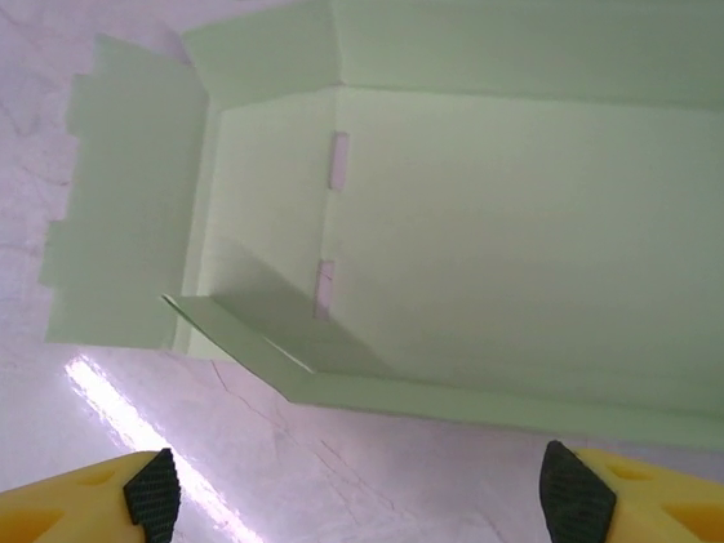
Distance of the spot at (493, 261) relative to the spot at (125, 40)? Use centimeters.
15.7 centimeters
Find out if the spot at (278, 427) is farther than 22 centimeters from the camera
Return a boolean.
false
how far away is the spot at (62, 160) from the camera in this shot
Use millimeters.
185 millimeters
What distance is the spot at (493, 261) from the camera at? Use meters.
0.167 meters
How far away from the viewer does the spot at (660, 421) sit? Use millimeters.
156 millimeters
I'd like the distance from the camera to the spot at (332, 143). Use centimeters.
17.7 centimeters
